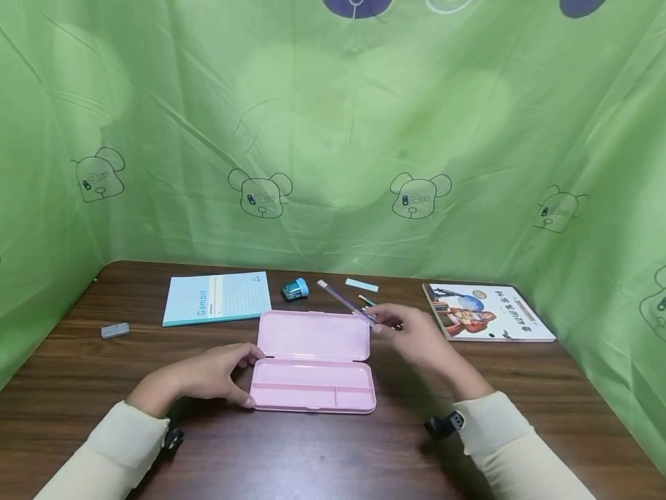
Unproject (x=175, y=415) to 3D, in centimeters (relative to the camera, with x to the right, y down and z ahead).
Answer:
(-23.6, 27.6, 47.1)

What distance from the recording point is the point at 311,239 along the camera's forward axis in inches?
27.79

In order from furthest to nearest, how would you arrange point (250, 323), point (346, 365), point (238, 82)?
point (250, 323) > point (346, 365) > point (238, 82)

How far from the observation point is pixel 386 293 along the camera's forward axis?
0.757 metres

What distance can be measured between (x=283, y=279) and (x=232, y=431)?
1.147 feet

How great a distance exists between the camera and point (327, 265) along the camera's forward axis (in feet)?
2.552

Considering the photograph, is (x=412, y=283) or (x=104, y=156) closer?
(x=104, y=156)

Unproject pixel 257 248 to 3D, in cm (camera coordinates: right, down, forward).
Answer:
(-17.1, -0.4, 72.1)

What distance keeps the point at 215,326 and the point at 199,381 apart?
210 millimetres

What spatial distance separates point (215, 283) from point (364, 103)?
49.7 centimetres

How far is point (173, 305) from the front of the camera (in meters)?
0.637

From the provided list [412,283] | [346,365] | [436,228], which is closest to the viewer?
[346,365]

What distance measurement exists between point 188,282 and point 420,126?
1.899 ft

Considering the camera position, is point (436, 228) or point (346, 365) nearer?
point (346, 365)

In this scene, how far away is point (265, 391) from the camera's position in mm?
508

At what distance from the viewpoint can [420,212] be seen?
69.4cm

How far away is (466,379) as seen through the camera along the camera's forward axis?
0.428m

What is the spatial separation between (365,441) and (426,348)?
0.184 meters

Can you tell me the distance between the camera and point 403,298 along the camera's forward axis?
0.747 m

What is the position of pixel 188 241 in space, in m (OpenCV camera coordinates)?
(-0.324, -0.021, 0.705)

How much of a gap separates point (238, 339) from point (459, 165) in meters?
0.555

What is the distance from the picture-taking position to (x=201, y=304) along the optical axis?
0.647 meters

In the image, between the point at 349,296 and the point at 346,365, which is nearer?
the point at 346,365
